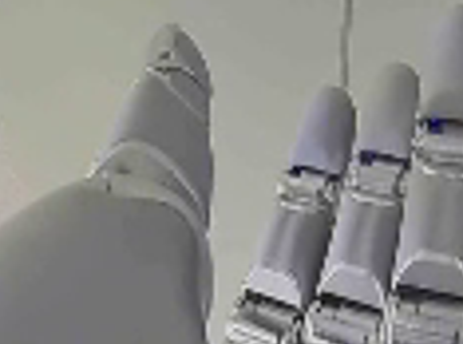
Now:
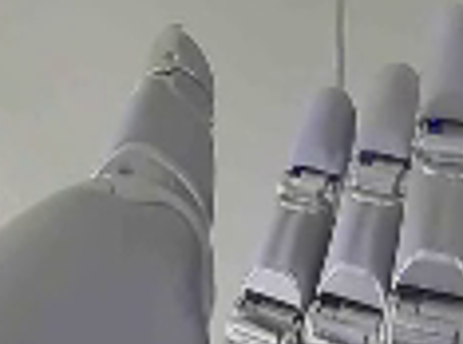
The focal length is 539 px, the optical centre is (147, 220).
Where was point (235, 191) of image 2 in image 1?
[235, 190]
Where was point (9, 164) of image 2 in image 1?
[13, 160]
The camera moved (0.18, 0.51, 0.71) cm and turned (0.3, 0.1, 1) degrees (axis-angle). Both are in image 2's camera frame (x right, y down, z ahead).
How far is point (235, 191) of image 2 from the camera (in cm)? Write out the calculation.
Match in image 1: (235, 190)
Lens distortion: too large to triangulate
Estimated depth ≈ 97.0 cm
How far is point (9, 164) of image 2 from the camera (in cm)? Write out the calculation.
Match in image 1: (13, 160)
Lens distortion: too large to triangulate
Estimated depth ≈ 118.5 cm
